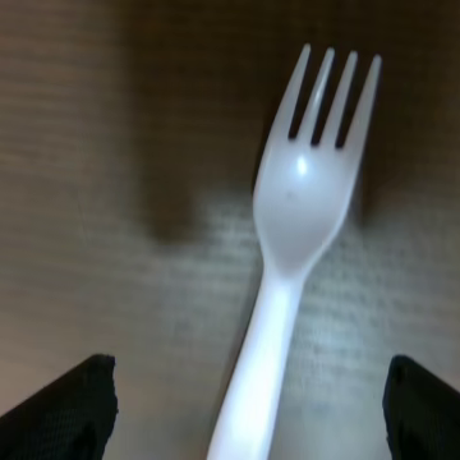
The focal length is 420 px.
Are the gripper fingertips closer than 3 cm to the fork? -> Nope
